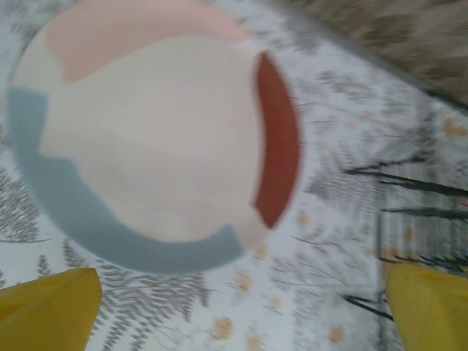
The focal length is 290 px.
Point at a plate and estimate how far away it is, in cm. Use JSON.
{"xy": [155, 135], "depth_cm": 24.8}
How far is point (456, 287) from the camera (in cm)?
7.2
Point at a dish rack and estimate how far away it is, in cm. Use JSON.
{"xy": [421, 219], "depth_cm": 40.4}
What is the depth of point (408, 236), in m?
0.386
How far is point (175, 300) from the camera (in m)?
0.240
